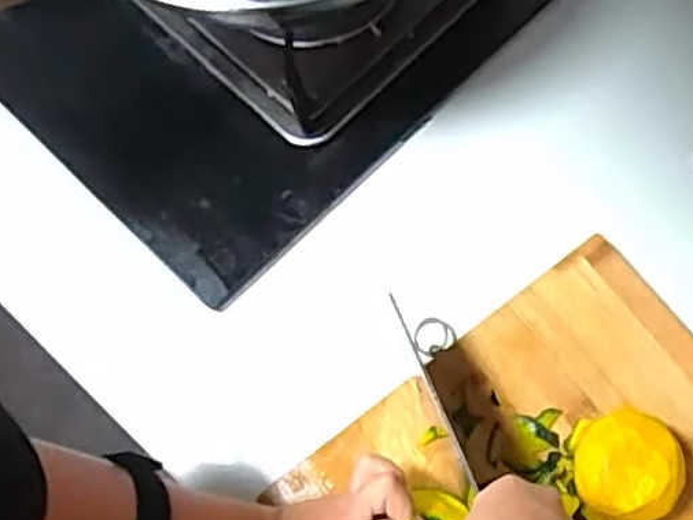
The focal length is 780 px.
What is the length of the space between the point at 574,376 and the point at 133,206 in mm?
342

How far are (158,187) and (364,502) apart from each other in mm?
300

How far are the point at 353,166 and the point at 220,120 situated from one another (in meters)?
0.108

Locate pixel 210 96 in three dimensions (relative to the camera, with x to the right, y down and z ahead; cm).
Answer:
(-9.4, -11.7, 65.6)

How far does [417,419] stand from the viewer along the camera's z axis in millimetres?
525

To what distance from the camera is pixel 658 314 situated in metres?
0.525

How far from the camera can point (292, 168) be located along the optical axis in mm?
624

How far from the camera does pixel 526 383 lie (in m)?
0.522

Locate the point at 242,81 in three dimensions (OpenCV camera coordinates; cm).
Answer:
(-6.9, -12.6, 64.0)

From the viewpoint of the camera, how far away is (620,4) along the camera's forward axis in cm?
61.4

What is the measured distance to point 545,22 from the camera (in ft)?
2.089

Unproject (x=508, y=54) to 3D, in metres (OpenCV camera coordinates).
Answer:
(0.130, -0.157, 0.634)

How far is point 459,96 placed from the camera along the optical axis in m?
0.635

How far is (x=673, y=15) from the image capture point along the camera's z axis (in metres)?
0.595

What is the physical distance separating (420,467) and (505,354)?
0.098 metres

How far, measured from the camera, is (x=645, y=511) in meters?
0.438

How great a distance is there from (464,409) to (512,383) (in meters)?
0.038
